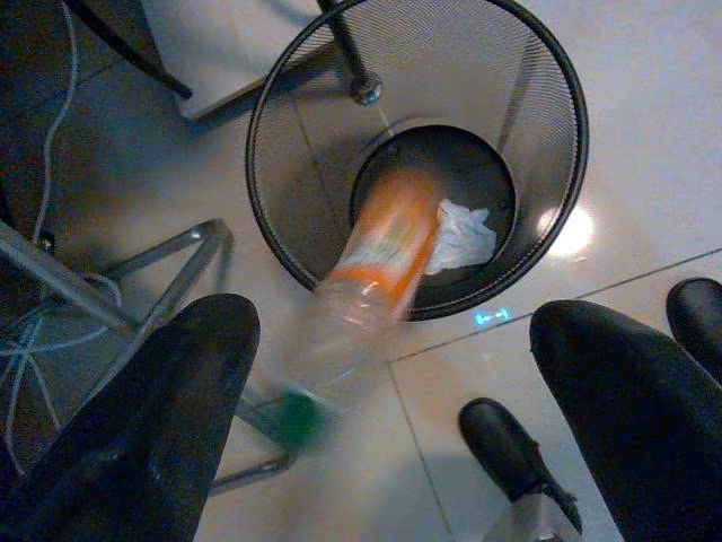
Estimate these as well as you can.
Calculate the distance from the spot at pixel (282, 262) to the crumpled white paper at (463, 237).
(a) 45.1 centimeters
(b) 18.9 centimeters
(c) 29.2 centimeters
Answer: c
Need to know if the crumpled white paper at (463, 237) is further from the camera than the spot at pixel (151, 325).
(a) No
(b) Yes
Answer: b
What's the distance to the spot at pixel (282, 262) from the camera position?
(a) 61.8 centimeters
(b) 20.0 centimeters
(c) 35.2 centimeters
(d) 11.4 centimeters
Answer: c
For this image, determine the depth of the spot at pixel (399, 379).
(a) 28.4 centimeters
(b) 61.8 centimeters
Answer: b
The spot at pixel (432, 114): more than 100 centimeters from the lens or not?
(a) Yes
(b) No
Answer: b
